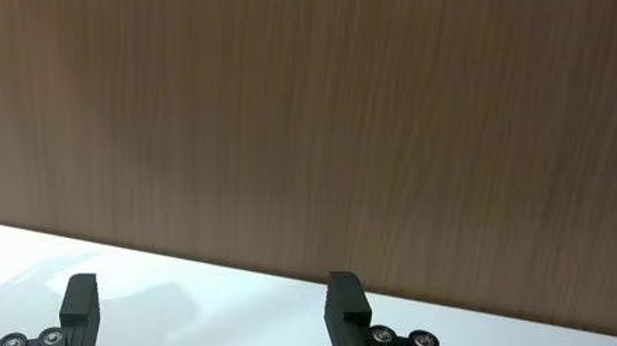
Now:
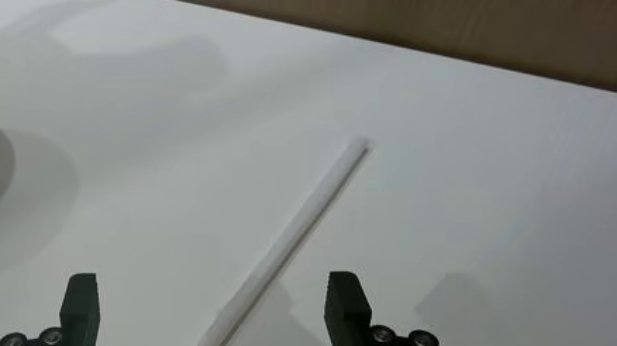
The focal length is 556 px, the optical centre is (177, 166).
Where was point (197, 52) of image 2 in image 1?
[170, 296]
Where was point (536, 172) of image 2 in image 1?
out of view
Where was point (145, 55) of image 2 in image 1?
[127, 300]
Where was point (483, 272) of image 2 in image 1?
out of view
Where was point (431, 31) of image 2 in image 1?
[357, 272]
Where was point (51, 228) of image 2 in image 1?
out of view
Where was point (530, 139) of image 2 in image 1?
out of view
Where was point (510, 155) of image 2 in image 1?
out of view
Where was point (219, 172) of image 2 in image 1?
out of view
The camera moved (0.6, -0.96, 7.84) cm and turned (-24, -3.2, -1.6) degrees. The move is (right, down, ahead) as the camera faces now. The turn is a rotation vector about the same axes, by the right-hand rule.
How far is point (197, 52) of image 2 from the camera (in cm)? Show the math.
Same point in image 1: (170, 296)
Lens distortion: small
With the camera's turn undone = (170, 296) rotated by (24, 3.2, 1.6) degrees = (201, 60)
Parallax in y = 60 − 52 = 8 px, too small to triangulate
Depth by eye ≈ 36.0 cm
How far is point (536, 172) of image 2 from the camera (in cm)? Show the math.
Same point in image 1: out of view, so can't triangulate
Depth by eye ≈ 28.6 cm
